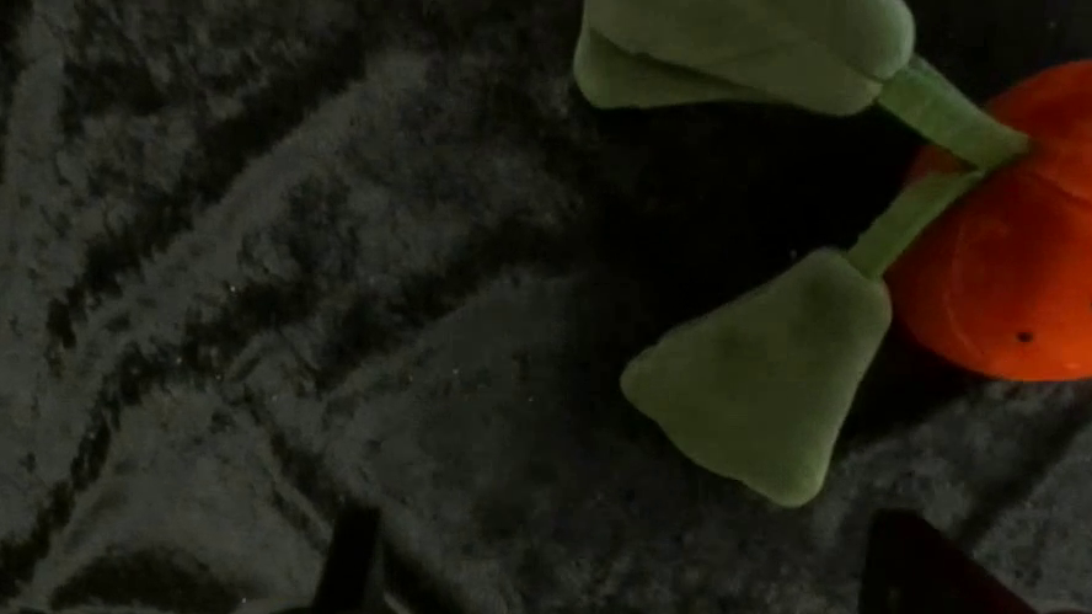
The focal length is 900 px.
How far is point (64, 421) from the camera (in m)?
0.296
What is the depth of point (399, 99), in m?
0.267
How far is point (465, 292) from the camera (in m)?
0.279
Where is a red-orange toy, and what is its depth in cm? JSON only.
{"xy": [1081, 228], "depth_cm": 19.9}
